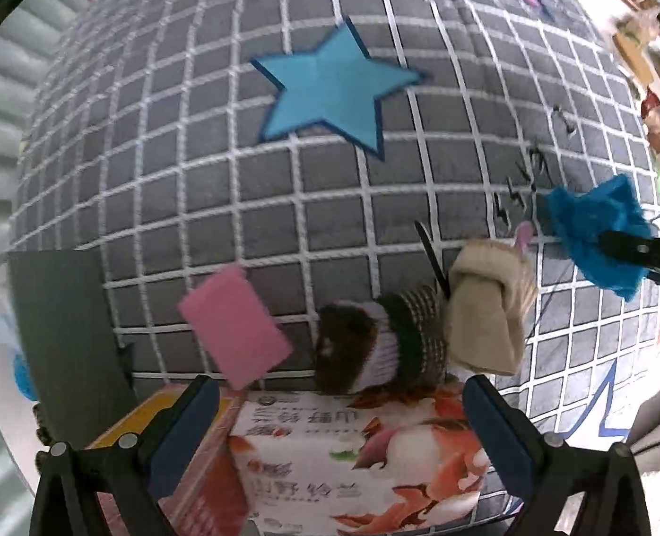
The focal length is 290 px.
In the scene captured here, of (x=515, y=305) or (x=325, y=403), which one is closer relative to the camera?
(x=515, y=305)

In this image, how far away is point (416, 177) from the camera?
179 mm

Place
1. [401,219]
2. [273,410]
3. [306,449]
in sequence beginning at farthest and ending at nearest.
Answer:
[401,219], [273,410], [306,449]

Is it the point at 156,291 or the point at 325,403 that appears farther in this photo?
the point at 156,291

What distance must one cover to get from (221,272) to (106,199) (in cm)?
14.2

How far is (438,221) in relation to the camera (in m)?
0.179

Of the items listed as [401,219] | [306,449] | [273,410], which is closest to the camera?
[306,449]

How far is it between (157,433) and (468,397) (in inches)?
4.20

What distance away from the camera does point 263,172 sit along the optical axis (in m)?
0.184

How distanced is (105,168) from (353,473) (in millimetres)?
297

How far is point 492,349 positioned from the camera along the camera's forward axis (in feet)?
0.461

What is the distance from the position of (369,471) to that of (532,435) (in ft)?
0.309

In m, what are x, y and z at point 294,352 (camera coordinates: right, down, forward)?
(-0.024, 0.057, 0.188)

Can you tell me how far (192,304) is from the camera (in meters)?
0.167

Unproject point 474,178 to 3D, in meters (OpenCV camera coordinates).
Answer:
(0.099, -0.064, 0.176)

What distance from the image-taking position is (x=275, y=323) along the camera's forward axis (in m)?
0.187

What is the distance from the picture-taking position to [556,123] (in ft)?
0.552

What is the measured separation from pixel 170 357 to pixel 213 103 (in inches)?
7.73

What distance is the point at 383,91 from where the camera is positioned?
0.583 ft

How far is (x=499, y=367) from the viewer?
0.137m

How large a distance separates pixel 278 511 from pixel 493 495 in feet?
0.672

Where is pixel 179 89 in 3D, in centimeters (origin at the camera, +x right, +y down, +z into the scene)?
(-12.5, -15.1, 18.4)

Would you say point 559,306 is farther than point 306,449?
Yes
